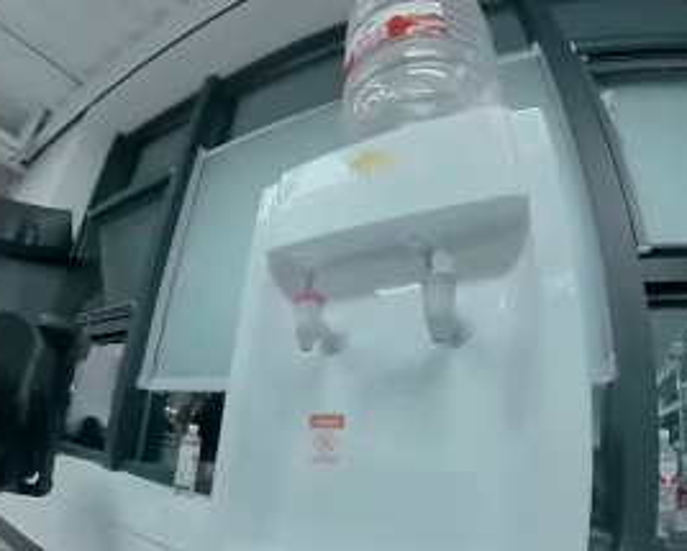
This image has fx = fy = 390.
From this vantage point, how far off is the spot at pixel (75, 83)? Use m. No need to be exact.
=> 2.32 metres
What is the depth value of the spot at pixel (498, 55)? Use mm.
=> 1532 millimetres
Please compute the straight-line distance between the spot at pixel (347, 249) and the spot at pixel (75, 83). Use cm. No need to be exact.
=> 301 centimetres
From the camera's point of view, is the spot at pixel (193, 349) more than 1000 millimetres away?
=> yes
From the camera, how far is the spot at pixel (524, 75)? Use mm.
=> 1322 millimetres
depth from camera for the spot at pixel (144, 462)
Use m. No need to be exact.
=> 1.24 metres
